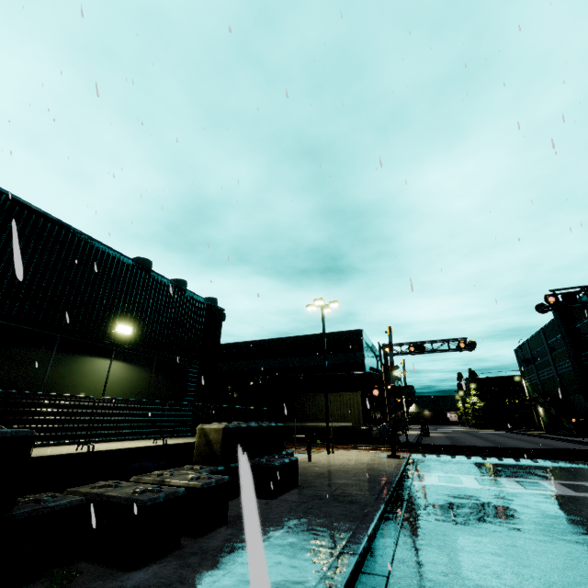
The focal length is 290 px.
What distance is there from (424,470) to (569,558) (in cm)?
966

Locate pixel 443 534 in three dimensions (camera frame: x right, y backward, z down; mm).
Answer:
(3182, -6266, 5120)

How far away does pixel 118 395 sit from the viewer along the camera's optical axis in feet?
27.3

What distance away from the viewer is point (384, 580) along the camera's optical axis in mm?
4328

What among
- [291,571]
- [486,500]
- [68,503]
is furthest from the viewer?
[486,500]

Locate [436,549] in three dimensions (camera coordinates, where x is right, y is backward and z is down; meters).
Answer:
(2.68, -5.51, 4.80)

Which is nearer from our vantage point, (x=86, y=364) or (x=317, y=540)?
(x=317, y=540)

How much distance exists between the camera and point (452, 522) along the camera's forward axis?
22.9 ft

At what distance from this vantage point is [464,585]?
4324 millimetres

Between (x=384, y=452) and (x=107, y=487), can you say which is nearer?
(x=107, y=487)

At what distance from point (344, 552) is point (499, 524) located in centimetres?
473

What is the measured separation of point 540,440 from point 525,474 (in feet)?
98.5

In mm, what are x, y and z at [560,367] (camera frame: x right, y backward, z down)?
(37589, -41406, 10287)

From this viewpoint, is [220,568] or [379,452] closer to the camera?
[220,568]

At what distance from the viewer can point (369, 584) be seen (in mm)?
4207

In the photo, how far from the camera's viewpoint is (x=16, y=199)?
6465mm

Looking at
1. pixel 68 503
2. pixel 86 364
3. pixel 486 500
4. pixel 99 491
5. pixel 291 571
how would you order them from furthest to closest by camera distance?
1. pixel 486 500
2. pixel 86 364
3. pixel 99 491
4. pixel 68 503
5. pixel 291 571

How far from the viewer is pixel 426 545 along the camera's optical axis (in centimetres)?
571

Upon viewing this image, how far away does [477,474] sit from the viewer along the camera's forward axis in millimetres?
13086

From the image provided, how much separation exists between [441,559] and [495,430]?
7899cm

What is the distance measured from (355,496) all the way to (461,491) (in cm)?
444

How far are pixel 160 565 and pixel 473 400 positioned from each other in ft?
283

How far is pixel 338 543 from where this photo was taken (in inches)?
201
